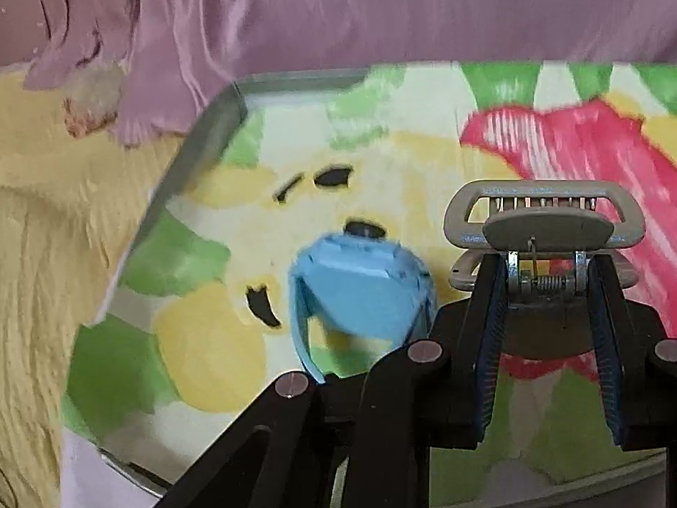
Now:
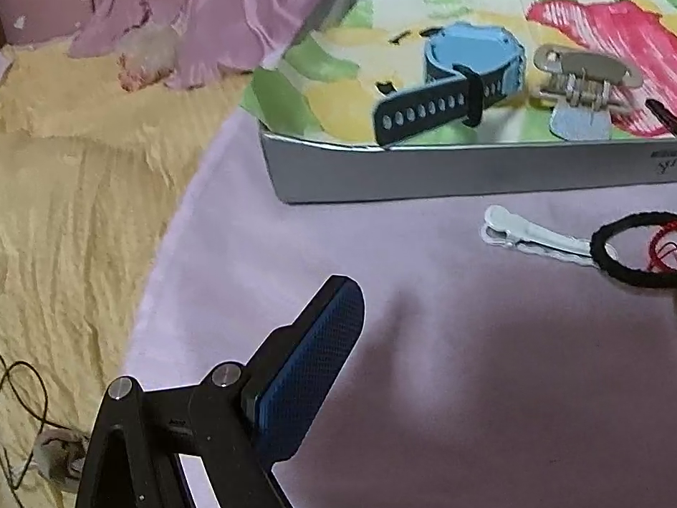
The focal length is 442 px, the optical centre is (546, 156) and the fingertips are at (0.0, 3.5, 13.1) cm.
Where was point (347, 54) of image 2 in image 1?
[217, 228]
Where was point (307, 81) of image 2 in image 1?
[157, 302]
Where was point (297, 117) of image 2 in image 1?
[144, 381]
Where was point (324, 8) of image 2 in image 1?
[201, 137]
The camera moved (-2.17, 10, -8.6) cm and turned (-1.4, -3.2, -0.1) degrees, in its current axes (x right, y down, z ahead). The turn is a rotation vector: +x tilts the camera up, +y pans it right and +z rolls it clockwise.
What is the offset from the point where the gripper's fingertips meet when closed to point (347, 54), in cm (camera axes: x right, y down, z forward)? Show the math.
Match in image 1: (217, 228)
Lens distortion: too large to triangulate
Estimated depth: about 27.2 cm
Right of the camera: about -13.5 cm
Down from the camera: about -6.9 cm
From the fingertips = (right, down, depth) - fingertips = (-13.5, -6.9, 27.2) - (0.0, 3.5, 13.1) = (-13.5, -10.4, 14.1) cm
Between the fingers? no
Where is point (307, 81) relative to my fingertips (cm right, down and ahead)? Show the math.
Match in image 1: (157, 302)
Lens distortion: too large to triangulate
Estimated depth: about 21.9 cm
Right of the camera: about -13.4 cm
Down from the camera: about -4.2 cm
From the fingertips = (right, down, depth) - fingertips = (-13.4, -4.2, 21.9) - (0.0, 3.5, 13.1) = (-13.4, -7.7, 8.8) cm
Between the fingers? no
